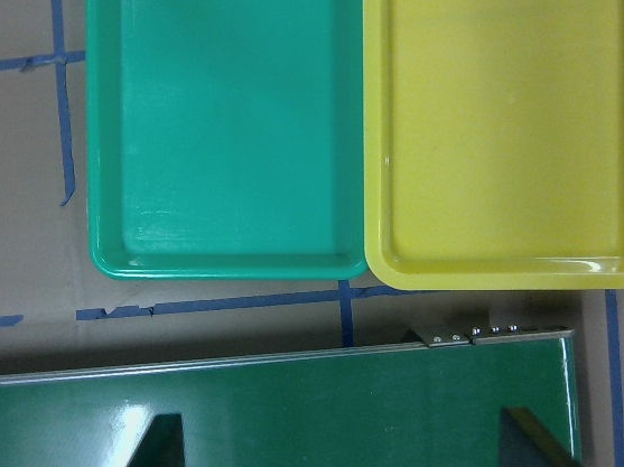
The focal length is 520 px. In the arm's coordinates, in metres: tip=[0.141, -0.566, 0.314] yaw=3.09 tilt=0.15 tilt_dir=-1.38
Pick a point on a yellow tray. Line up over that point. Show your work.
Yellow tray: at (510, 76)
Spot straight below the gripper: (327, 310)
Offset right in the image ≈ 0.167 m
Offset up in the image ≈ 0.204 m
Image right, in the arm's axes = (cos(yaw), sin(yaw)) = (cos(3.09), sin(3.09)) = (-0.999, 0.052)
Image up, in the arm's axes = (-sin(yaw), cos(yaw)) = (-0.052, -0.999)
Move = offset right × image right + offset up × image up = 0.167 × (-0.999, 0.052) + 0.204 × (-0.052, -0.999) = (-0.177, -0.195) m
New position = tip + move = (0.141, -0.566) + (-0.177, -0.195) = (-0.036, -0.761) m
Length of the move = √((-0.177)² + (-0.195)²) = 0.263 m
Lined up before the move (within 0.02 m)? 0.263 ≥ 0.02, so no
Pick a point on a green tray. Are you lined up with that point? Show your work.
Green tray: at (225, 68)
Spot straight below the gripper: (327, 310)
Offset right in the image ≈ -0.086 m
Offset up in the image ≈ 0.221 m
Image right, in the arm's axes = (cos(yaw), sin(yaw)) = (cos(3.09), sin(3.09)) = (-0.999, 0.052)
Image up, in the arm's axes = (-sin(yaw), cos(yaw)) = (-0.052, -0.999)
Move = offset right × image right + offset up × image up = -0.086 × (-0.999, 0.052) + 0.221 × (-0.052, -0.999) = (0.074, -0.225) m
New position = tip + move = (0.141, -0.566) + (0.074, -0.225) = (0.215, -0.791) m
Length of the move = √(0.074² + (-0.225)²) = 0.237 m
Lined up (within 0.02 m)? 0.237 ≥ 0.02, so no
